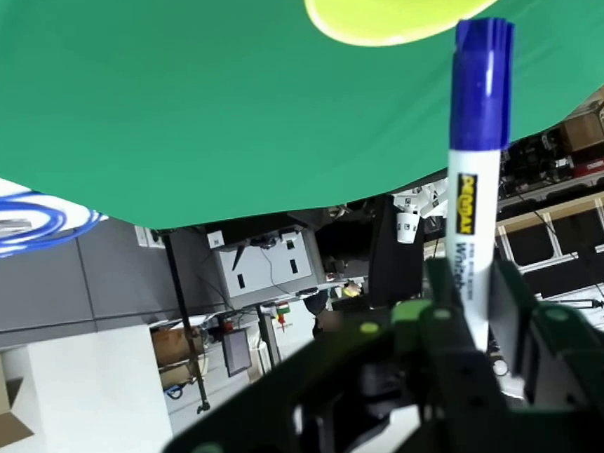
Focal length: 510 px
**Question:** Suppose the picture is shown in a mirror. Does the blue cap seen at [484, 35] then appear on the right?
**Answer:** no

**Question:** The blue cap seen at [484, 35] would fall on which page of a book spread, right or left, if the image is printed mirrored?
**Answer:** left

